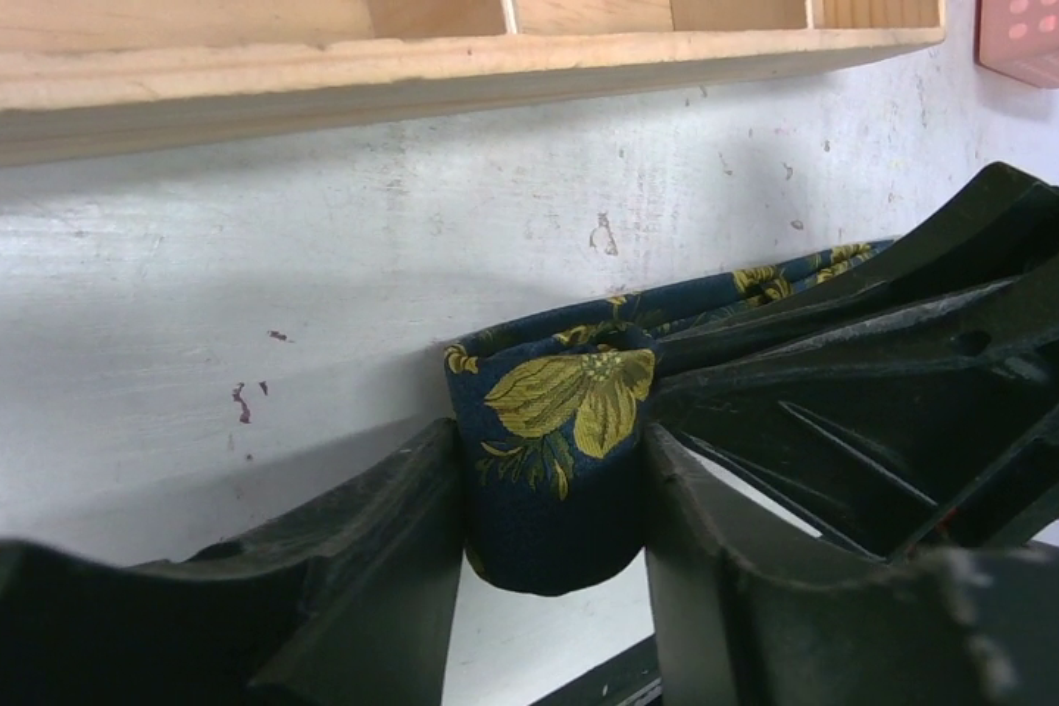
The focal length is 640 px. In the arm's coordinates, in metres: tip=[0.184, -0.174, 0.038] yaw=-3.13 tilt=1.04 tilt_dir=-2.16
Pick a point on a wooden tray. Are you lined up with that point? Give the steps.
Wooden tray: pixel (87, 77)
Where the gripper would land if it went straight down: (549, 433)
Gap right in the picture ≈ -0.086 m
Gap up in the picture ≈ 0.057 m
Picture right, in the arm's axes = (cos(yaw), sin(yaw)) = (cos(-3.13), sin(-3.13)) = (-1.000, -0.012)
Picture up, in the arm's axes = (-sin(yaw), cos(yaw)) = (0.012, -1.000)
Move = gap right × picture right + gap up × picture up = -0.086 × (-1.000, -0.012) + 0.057 × (0.012, -1.000) = (0.087, -0.056) m
Goal = tip + move = (0.184, -0.174) + (0.087, -0.056) = (0.271, -0.230) m
Length of the move = √(0.087² + (-0.056)²) = 0.103 m
Lined up (within 0.02 m)? 0.103 ≥ 0.02, so no
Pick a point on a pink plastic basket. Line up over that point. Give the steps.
Pink plastic basket: pixel (1053, 43)
Where the gripper would land if it went straight down: (549, 433)
Gap right in the picture ≈ 0.389 m
Gap up in the picture ≈ 0.188 m
Picture right, in the arm's axes = (cos(yaw), sin(yaw)) = (cos(-3.13), sin(-3.13)) = (-1.000, -0.012)
Picture up, in the arm's axes = (-sin(yaw), cos(yaw)) = (0.012, -1.000)
Move = gap right × picture right + gap up × picture up = 0.389 × (-1.000, -0.012) + 0.188 × (0.012, -1.000) = (-0.387, -0.193) m
Goal = tip + move = (0.184, -0.174) + (-0.387, -0.193) = (-0.203, -0.367) m
Length of the move = √((-0.387)² + (-0.193)²) = 0.432 m
Lined up to begin with (within 0.02 m)? 0.432 ≥ 0.02, so no
